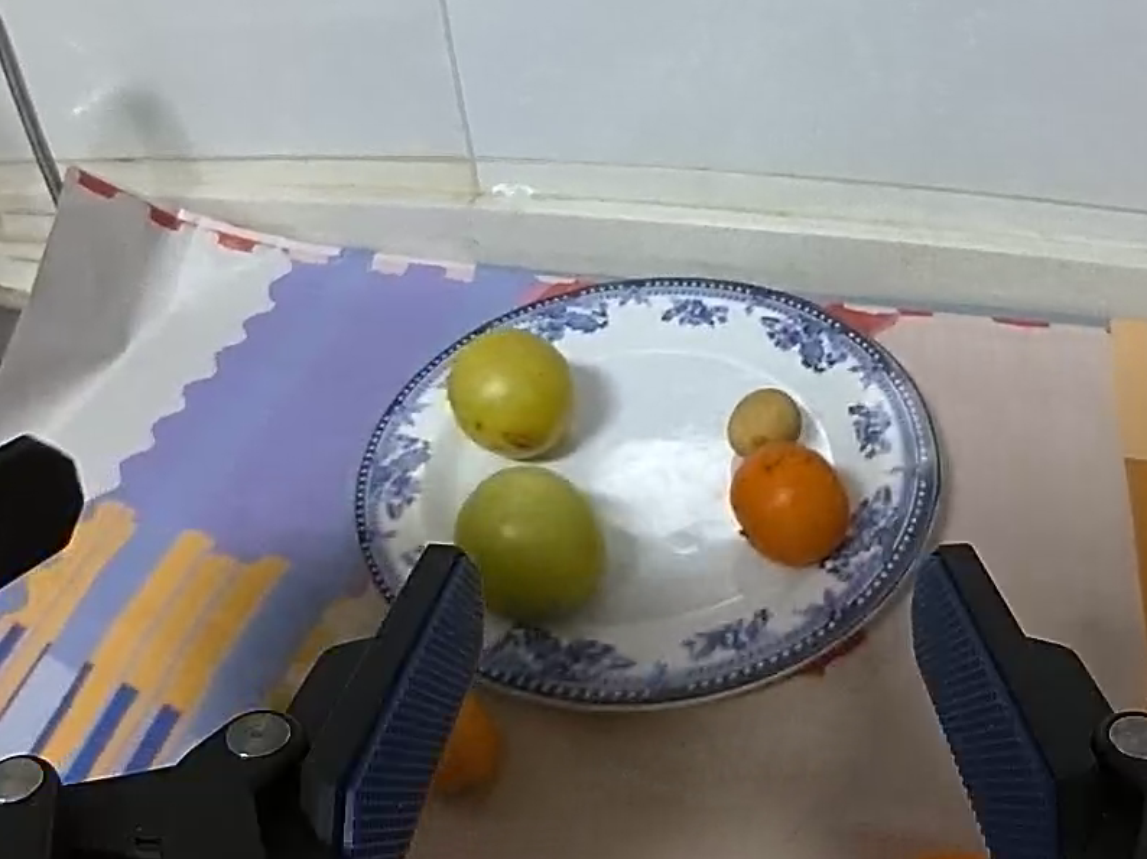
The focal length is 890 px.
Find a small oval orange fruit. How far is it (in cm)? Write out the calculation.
Position in the image: (793, 510)
Edges: (752, 454), (828, 555)
Apparent size = sqrt((828 - 752)^2 + (555 - 454)^2) = 126 px
Real size ≈ 4.1 cm
Distance = focal length * real size / apparent size = 890 * 4.1 / 126 = 29.0 cm
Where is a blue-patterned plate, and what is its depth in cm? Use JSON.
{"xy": [688, 614], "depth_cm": 27.8}
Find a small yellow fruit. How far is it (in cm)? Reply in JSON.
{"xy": [769, 419], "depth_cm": 32.6}
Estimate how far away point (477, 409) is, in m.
0.322
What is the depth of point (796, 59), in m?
0.360
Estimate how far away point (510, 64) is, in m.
0.394
